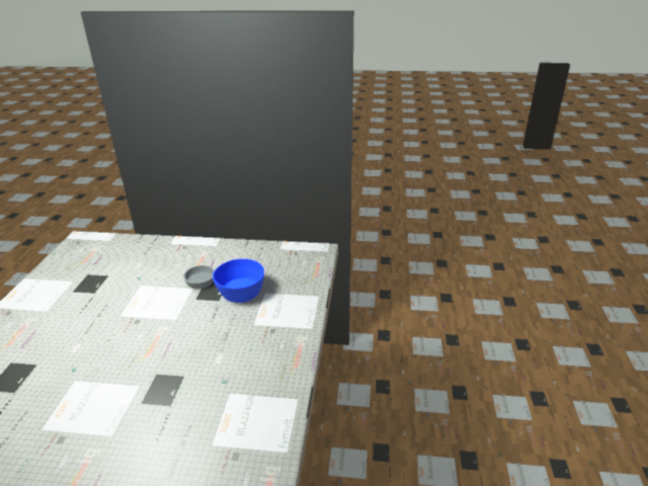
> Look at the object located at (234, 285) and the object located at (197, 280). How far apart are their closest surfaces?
0.7 inches
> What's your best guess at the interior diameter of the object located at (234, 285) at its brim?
4.1 inches
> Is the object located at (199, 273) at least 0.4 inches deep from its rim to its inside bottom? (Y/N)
Y
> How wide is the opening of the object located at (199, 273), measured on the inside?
2.4 inches
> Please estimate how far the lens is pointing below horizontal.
32°
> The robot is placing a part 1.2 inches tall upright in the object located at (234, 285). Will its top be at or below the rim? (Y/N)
Y
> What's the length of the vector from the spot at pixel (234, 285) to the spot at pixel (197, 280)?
3.3 inches
